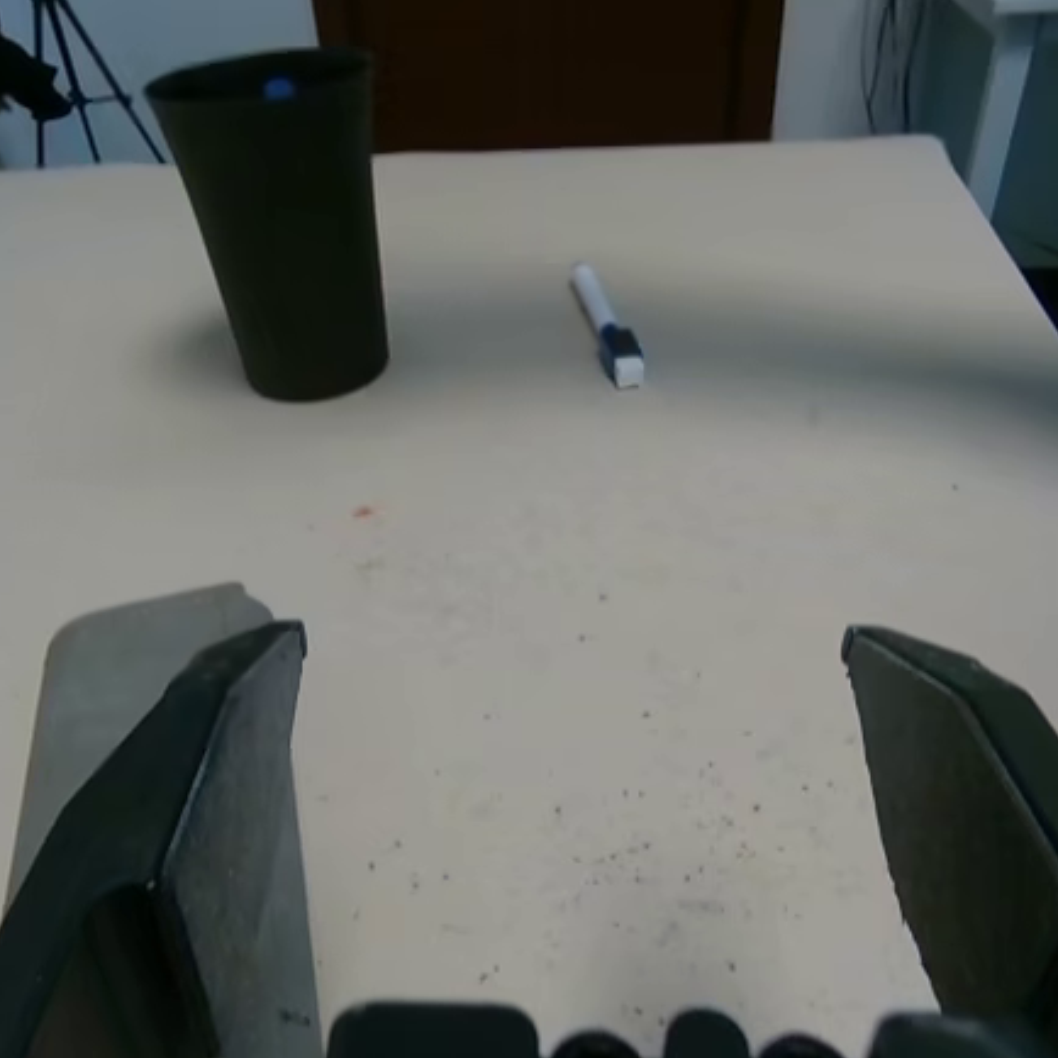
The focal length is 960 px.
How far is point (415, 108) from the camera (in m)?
1.774
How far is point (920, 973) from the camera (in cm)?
18.1
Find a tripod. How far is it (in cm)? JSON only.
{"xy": [52, 3], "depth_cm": 185.9}
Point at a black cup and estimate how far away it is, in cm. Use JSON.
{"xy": [269, 132], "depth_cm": 30.9}
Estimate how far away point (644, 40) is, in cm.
166.1
